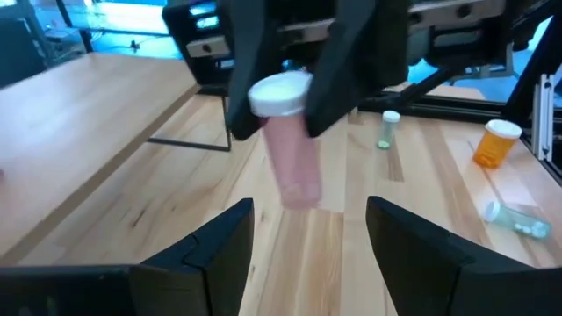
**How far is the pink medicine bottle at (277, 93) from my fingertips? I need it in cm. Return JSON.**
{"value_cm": 4.6}

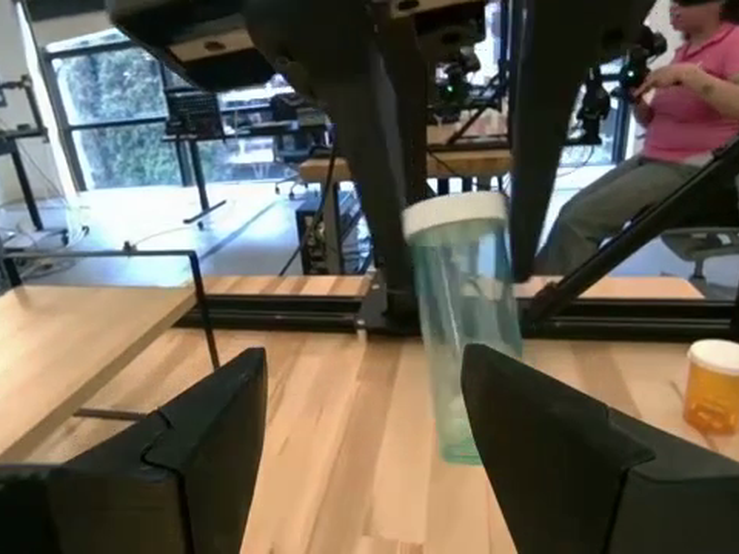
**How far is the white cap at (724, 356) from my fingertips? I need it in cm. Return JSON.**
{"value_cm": 43.2}

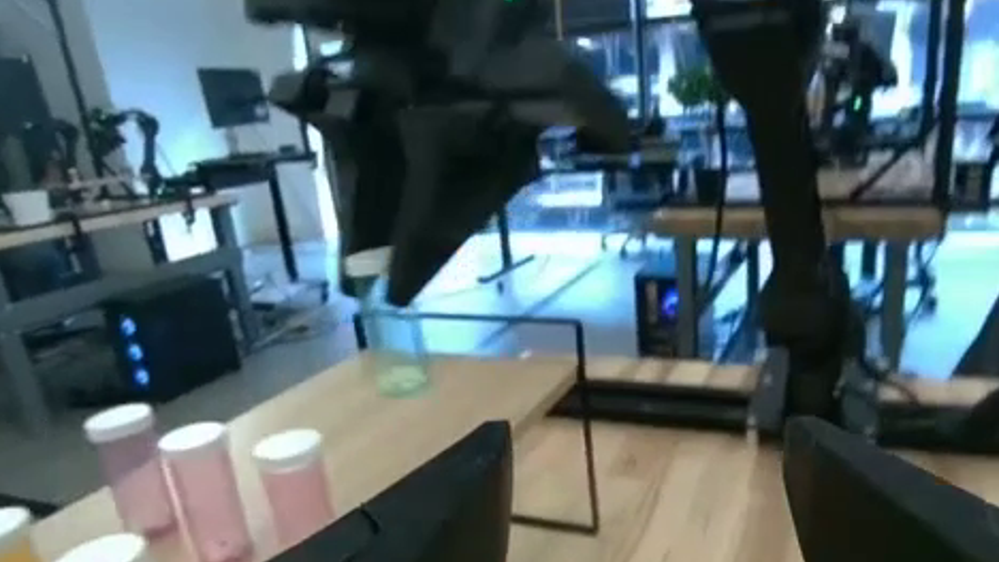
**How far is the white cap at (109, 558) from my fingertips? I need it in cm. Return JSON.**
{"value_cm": 20.1}

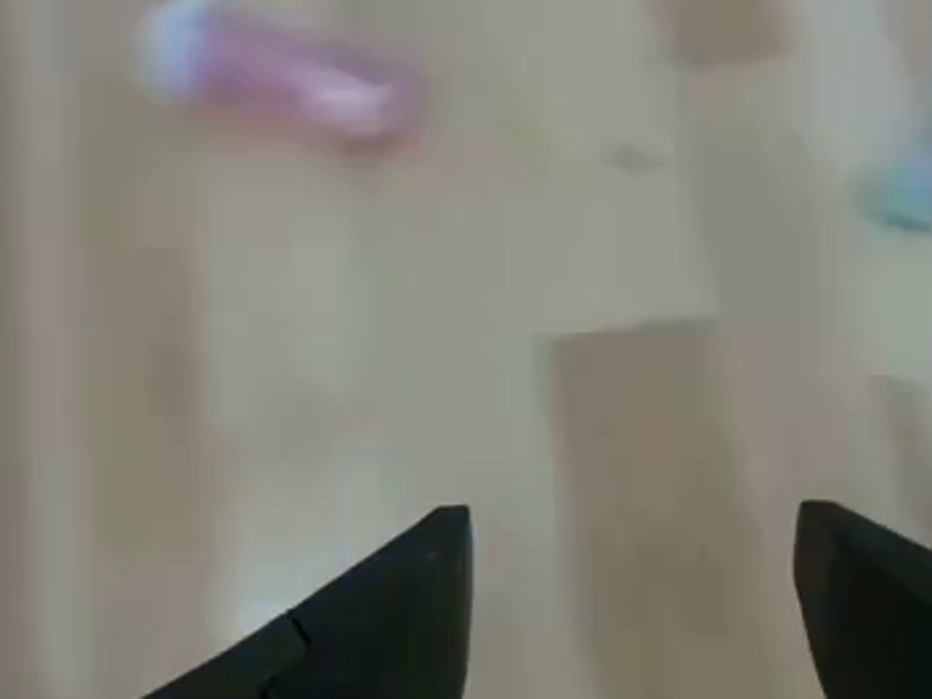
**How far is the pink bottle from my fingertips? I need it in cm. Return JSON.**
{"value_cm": 20.5}

